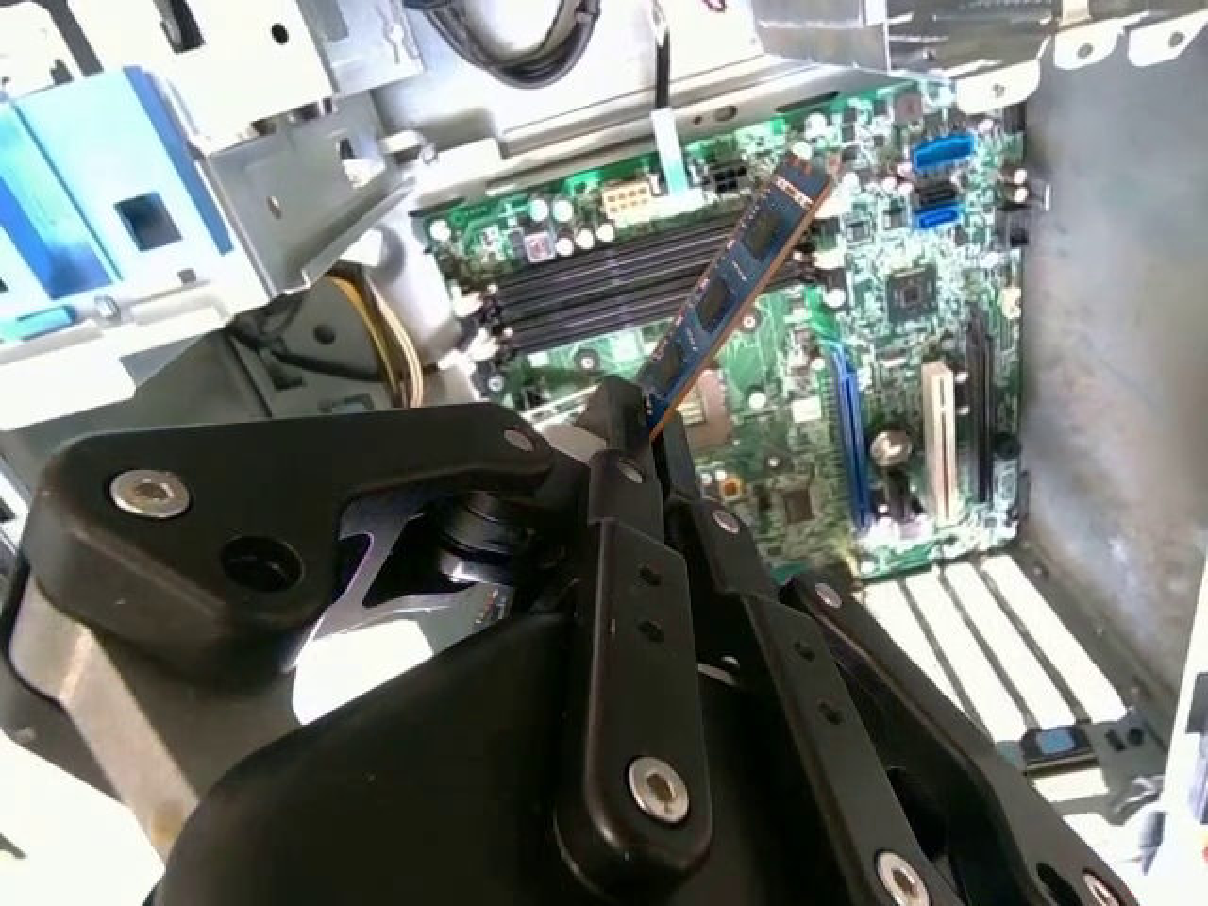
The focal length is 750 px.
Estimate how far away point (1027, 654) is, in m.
0.345
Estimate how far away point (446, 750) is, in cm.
6.5
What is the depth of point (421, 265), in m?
0.329
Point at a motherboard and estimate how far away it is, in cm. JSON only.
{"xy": [854, 416], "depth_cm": 34.9}
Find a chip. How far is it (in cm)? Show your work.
Pixel: (912, 301)
Opposite edges: (885, 300), (935, 289)
Size in the image = √((935 - 885)² + (300 - 289)²) = 51 px
Physical size ≈ 2.2 cm
Distance from the camera = focal length × physical size / size in the image = 750 × 2.2 / 51 = 32.4 cm
